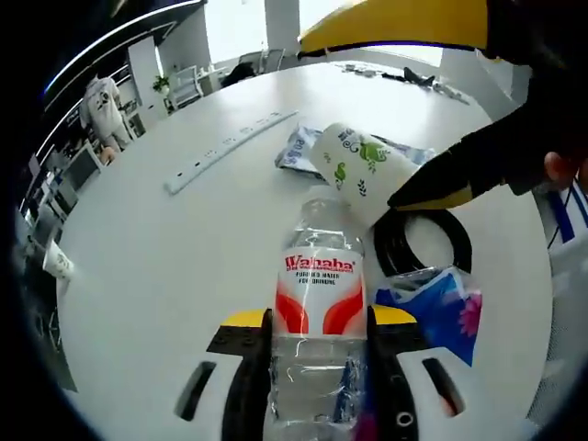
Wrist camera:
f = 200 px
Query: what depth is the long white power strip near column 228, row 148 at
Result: Roughly 282 mm from the viewpoint.
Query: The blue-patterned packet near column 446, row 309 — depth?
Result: The blue-patterned packet near column 446, row 309 sits about 96 mm away.
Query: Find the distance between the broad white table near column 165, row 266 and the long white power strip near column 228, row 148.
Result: Approximately 212 mm.
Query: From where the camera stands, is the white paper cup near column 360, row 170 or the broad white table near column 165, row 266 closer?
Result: The white paper cup is in front.
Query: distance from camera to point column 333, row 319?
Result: Point column 333, row 319 sits about 79 mm away.
